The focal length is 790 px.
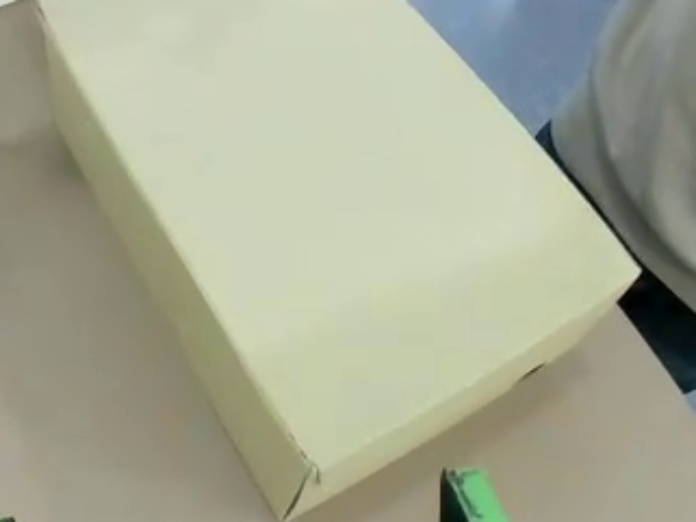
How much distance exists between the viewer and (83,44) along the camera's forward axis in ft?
1.430

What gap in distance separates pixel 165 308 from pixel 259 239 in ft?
0.352

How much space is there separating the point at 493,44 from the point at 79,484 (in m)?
1.928

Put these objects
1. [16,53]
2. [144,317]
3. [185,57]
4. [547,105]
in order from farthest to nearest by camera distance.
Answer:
[547,105], [16,53], [144,317], [185,57]

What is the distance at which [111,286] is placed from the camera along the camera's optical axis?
49.2cm

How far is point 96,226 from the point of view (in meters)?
0.513

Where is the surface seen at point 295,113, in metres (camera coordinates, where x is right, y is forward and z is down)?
(-0.028, 0.435, -0.082)

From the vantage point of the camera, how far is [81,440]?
0.438 meters

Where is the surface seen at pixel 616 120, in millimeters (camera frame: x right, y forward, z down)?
(244, 677, -123)

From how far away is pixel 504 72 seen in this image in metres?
2.065

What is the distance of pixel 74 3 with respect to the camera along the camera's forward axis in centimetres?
45.0

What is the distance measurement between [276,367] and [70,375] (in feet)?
0.554

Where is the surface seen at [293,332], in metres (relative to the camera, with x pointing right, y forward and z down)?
(-0.025, 0.368, 0.033)

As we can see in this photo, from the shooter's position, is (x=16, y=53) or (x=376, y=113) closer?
(x=376, y=113)

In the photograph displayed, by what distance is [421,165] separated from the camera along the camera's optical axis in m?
0.430

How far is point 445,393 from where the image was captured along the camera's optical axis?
365 millimetres

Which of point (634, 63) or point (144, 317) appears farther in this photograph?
point (634, 63)

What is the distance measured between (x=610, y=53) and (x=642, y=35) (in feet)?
0.184

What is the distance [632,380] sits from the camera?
523 millimetres

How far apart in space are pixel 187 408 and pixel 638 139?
441 mm

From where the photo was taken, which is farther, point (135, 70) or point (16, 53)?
point (16, 53)

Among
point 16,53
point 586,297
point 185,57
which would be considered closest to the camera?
point 586,297

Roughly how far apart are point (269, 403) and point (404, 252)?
106 mm
